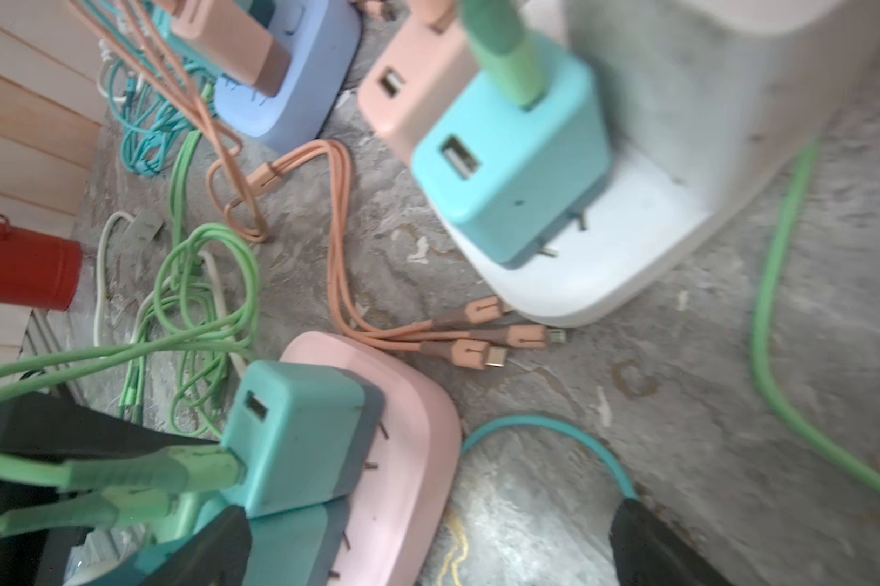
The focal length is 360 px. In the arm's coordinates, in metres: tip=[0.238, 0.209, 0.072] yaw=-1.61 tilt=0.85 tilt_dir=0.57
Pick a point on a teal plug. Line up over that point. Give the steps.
Teal plug: at (305, 414)
Where the gripper would land: (502, 478)
Error right in the picture: about -0.035 m
Error up in the picture: about 0.026 m
Picture right, in the arm's axes = (cos(yaw), sin(yaw)) = (cos(-1.61), sin(-1.61)) = (-0.039, -0.999)
Picture up, in the arm's axes = (-sin(yaw), cos(yaw)) = (0.999, -0.039)
Move = error right * picture right + error up * picture up = -0.035 * (-0.039, -0.999) + 0.026 * (0.999, -0.039) = (0.027, 0.034) m
New position = tip + move = (0.238, 0.209) + (0.027, 0.034) = (0.265, 0.243) m
Length of the move = sqrt(0.027^2 + 0.034^2) = 0.043 m
Lined up before the move (within 0.02 m)? 0.043 >= 0.02, so no
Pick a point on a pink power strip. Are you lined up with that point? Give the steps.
Pink power strip: at (399, 500)
Where the gripper would land: (502, 478)
Error right in the picture: about -0.025 m
Error up in the picture: about -0.004 m
Picture right, in the arm's axes = (cos(yaw), sin(yaw)) = (cos(-1.61), sin(-1.61)) = (-0.039, -0.999)
Picture up, in the arm's axes = (-sin(yaw), cos(yaw)) = (0.999, -0.039)
Move = error right * picture right + error up * picture up = -0.025 * (-0.039, -0.999) + (-0.004) * (0.999, -0.039) = (-0.003, 0.025) m
New position = tip + move = (0.238, 0.209) + (-0.003, 0.025) = (0.235, 0.234) m
Length of the move = sqrt((-0.003)^2 + 0.025^2) = 0.025 m
Lined up (within 0.02 m)? 0.025 >= 0.02, so no
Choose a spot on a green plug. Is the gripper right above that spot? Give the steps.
Green plug: at (499, 36)
Where the gripper would land: (502, 478)
Error right in the picture: about 0.040 m
Error up in the picture: about 0.087 m
Picture right, in the arm's axes = (cos(yaw), sin(yaw)) = (cos(-1.61), sin(-1.61)) = (-0.039, -0.999)
Picture up, in the arm's axes = (-sin(yaw), cos(yaw)) = (0.999, -0.039)
Move = error right * picture right + error up * picture up = 0.040 * (-0.039, -0.999) + 0.087 * (0.999, -0.039) = (0.085, -0.043) m
New position = tip + move = (0.238, 0.209) + (0.085, -0.043) = (0.323, 0.166) m
Length of the move = sqrt(0.085^2 + (-0.043)^2) = 0.095 m
Lined up (within 0.02 m)? 0.095 >= 0.02, so no
